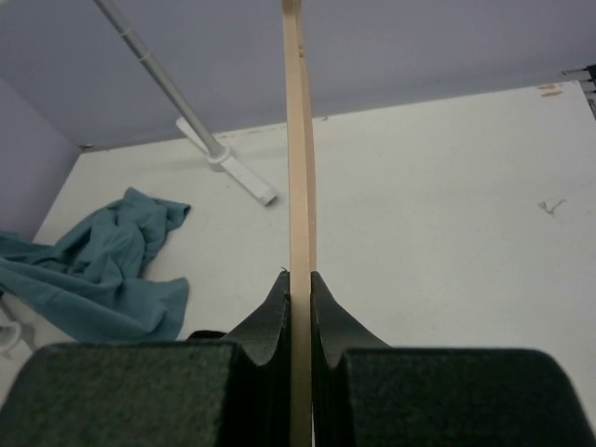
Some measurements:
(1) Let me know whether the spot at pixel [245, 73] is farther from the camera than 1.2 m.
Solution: No
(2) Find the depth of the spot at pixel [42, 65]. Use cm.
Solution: 76.6 cm
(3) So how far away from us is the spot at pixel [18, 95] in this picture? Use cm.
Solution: 84.1 cm
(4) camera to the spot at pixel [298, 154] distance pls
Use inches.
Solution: 5.4 in
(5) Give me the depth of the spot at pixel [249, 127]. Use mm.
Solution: 823 mm
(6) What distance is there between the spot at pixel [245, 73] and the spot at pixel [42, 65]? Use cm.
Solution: 44.0 cm
